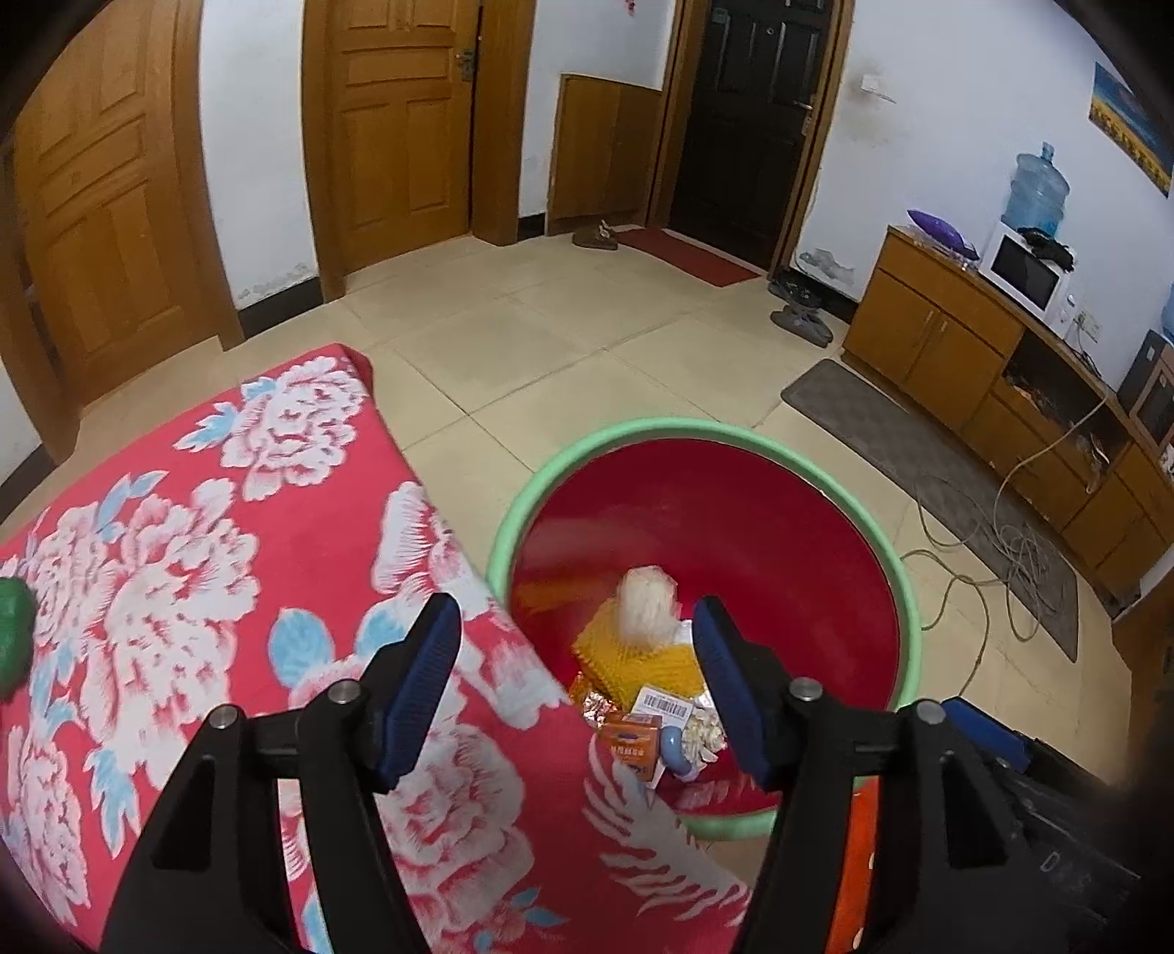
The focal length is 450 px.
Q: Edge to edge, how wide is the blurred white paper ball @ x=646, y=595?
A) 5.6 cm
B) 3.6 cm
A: A) 5.6 cm
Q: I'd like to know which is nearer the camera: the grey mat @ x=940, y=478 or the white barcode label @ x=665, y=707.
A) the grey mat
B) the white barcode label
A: B) the white barcode label
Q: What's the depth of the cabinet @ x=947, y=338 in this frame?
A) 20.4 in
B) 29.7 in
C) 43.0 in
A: C) 43.0 in
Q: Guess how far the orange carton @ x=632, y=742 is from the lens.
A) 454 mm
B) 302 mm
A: B) 302 mm
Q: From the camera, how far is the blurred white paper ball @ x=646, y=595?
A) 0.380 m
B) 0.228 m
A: A) 0.380 m
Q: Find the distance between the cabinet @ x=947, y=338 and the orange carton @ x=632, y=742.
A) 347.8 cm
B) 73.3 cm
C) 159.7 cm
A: C) 159.7 cm
